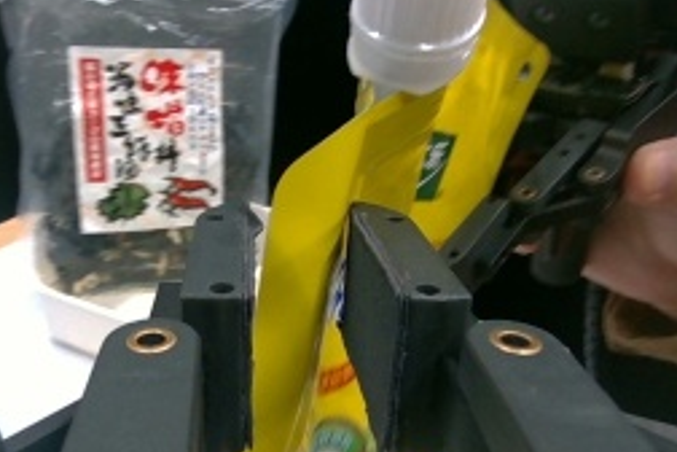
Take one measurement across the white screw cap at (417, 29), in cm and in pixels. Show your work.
Actual size ~ 2.3 cm
Opposite edges: (350, 29), (479, 29)
Size in the image = 479 - 350 = 129 px
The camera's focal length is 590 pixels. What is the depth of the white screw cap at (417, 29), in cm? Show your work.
Distance from the camera = focal length * actual size / size in the image = 590 * 2.3 / 129 = 10.5 cm
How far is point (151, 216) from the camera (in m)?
0.409
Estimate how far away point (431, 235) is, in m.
0.178
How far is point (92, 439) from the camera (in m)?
0.060
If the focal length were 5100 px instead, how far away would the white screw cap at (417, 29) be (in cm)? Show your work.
Distance from the camera = focal length * actual size / size in the image = 5100 * 2.3 / 129 = 90.9 cm
